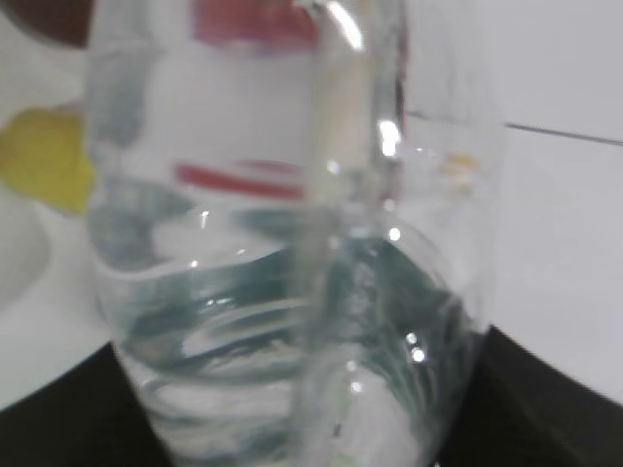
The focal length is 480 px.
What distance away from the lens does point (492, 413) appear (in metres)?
0.076

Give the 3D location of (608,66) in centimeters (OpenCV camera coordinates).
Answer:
(21.5, -10.9, 35.1)

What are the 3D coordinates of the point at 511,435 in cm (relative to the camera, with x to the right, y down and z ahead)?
(2.8, 3.1, 6.9)

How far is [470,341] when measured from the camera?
8.9cm

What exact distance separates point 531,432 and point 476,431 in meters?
0.022

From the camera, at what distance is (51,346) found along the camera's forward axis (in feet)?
0.967

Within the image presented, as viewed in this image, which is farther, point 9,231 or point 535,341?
point 535,341

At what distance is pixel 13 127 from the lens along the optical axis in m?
0.240

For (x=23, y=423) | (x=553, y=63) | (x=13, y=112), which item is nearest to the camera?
(x=23, y=423)

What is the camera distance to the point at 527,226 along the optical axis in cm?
37.0

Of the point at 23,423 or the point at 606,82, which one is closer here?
the point at 23,423

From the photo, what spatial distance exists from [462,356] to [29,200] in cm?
25.1

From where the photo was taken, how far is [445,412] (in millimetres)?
100

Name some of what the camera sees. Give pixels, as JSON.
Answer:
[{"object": "cestbon", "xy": [293, 243]}]

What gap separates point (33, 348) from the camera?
0.924ft

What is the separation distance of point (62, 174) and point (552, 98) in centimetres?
32.8

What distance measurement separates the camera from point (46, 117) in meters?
0.254

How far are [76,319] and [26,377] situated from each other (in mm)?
44
